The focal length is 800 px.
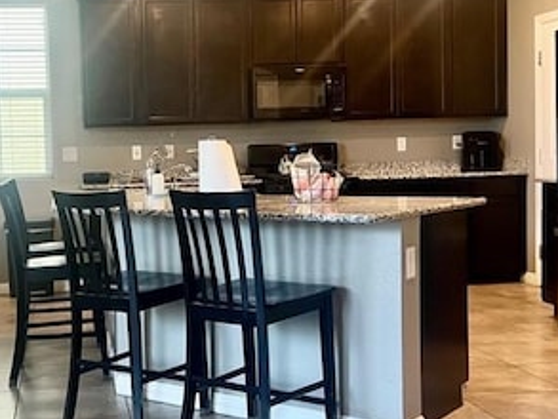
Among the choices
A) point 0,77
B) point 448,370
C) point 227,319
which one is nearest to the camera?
point 227,319

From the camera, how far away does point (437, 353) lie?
3384 mm

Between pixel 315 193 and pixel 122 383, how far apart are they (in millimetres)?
1324

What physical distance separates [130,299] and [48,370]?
131 centimetres

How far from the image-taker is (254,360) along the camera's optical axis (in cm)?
326

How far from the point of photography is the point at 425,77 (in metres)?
6.86

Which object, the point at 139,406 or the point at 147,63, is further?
the point at 147,63

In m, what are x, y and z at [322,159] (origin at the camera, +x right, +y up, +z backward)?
(0.35, 0.42, -6.79)

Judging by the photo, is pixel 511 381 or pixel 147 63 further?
pixel 147 63

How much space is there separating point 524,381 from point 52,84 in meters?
4.21

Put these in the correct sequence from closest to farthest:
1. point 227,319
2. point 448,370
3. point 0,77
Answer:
point 227,319 < point 448,370 < point 0,77

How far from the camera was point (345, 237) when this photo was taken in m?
3.20

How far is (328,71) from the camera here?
6637 millimetres

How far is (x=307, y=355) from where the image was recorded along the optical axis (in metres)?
3.36

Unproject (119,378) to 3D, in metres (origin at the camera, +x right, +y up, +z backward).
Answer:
(-0.78, -0.83, -3.84)

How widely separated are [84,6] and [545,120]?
369 centimetres

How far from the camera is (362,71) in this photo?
6.73m

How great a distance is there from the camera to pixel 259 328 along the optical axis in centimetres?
285

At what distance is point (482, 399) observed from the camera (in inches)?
149

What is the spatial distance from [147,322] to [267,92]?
3222 millimetres

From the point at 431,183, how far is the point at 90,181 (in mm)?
2699

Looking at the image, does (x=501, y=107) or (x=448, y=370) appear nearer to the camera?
(x=448, y=370)

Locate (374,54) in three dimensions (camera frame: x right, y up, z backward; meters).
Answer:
(0.76, 1.28, -6.74)
